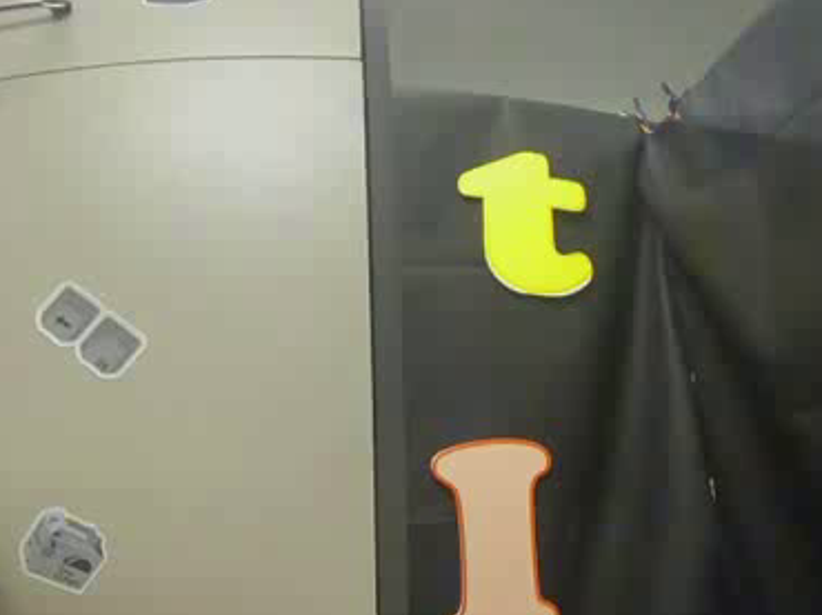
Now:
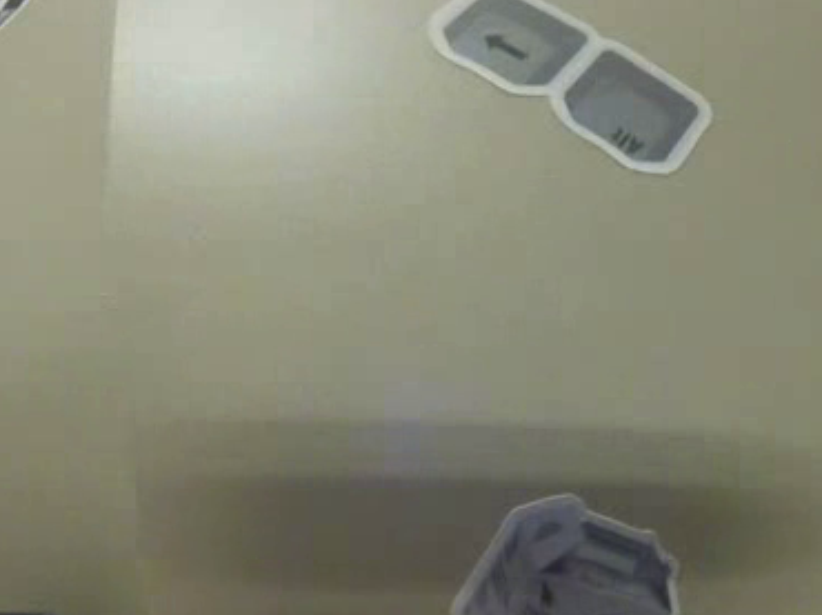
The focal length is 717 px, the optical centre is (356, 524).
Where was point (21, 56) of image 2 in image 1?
out of view
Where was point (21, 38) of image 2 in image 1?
out of view
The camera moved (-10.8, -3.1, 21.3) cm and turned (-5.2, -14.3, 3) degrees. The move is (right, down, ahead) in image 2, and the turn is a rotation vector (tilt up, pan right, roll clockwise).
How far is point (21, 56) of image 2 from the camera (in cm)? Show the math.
Match in image 1: out of view, so can't triangulate
Estimated depth: about 15.5 cm
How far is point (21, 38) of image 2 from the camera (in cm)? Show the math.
Match in image 1: out of view, so can't triangulate
Estimated depth: about 15.4 cm
